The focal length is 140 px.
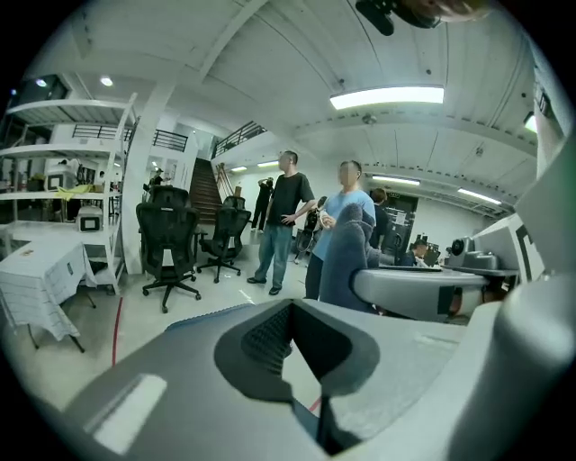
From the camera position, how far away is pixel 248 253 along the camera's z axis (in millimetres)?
2770

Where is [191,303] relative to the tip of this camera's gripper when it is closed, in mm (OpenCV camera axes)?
(-1048, 699, 1038)

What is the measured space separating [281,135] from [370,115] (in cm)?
170.1

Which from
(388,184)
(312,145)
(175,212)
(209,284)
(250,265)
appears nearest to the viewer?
(175,212)

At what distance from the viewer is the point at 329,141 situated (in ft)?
8.53

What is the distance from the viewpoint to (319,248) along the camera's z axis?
1.18 meters

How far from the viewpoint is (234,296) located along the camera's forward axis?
4.829 ft

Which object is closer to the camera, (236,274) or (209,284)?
(209,284)

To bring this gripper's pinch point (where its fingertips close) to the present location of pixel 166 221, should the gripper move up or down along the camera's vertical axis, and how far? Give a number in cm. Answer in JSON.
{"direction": "up", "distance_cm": 13.5}

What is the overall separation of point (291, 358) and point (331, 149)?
3808 millimetres

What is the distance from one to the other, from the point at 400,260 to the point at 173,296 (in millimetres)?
2813

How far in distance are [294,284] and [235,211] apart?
4.614 feet

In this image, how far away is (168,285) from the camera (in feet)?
3.65

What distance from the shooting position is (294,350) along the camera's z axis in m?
0.94

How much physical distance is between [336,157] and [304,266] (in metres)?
2.89

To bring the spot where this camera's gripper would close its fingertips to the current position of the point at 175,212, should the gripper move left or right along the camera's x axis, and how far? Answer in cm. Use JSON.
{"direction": "left", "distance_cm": 89.6}

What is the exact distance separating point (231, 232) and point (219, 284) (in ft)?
2.32

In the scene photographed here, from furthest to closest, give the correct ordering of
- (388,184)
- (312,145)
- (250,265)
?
1. (388,184)
2. (312,145)
3. (250,265)

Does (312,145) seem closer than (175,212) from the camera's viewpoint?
No

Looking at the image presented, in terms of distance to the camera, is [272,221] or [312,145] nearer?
[272,221]

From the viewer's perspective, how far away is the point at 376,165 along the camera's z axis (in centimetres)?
314.6

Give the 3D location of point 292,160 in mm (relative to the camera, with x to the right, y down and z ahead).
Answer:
(31, -866, 1532)

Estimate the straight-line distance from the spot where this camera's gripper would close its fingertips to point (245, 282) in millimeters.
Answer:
1938

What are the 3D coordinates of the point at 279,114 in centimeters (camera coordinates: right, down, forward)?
(-20.2, -218.3, 206.0)

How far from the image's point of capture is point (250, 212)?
1834 mm

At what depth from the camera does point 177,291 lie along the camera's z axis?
1.23 m

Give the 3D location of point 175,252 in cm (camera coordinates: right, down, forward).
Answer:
(-101.1, 17.9, 99.2)
